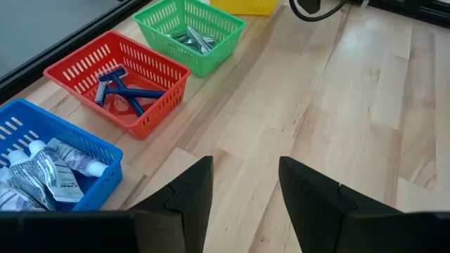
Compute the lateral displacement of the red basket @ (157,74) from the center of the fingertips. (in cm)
11.4 cm left
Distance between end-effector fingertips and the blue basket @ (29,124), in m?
0.300 m
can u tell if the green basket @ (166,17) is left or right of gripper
left
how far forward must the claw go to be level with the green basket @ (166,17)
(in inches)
13.9 in
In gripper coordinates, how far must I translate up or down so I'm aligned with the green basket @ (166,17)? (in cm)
10.3 cm up
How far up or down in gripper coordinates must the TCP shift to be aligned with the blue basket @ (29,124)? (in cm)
3.3 cm down
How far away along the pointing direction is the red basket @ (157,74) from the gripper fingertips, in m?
0.246 m
